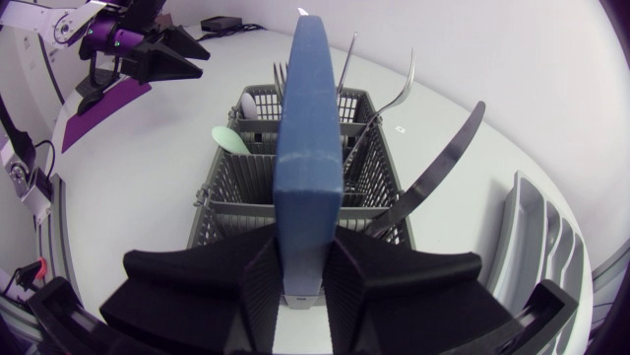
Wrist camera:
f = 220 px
Range to the spot at pixel (144, 116)?
A: 0.224 m
B: 0.120 m
C: 0.418 m
C: 0.418 m
Tell me the distance between the spot at pixel (144, 116) and the spot at pixel (208, 29).
A: 0.374 m
B: 0.749 m
B: 0.749 m
I need to know: is the spot at pixel (241, 72) nearer the camera than the spot at pixel (475, 155) is?
A: No
B: Yes
A: No
Please give distance of the spot at pixel (475, 155) from the spot at pixel (405, 110).
A: 0.186 m
B: 0.347 m
C: 0.100 m
A: 0.186 m
How far does the spot at pixel (208, 29) lie from the point of view of this shot?
A: 0.892 m
B: 1.947 m
C: 9.285 m
D: 4.252 m
A: 0.892 m
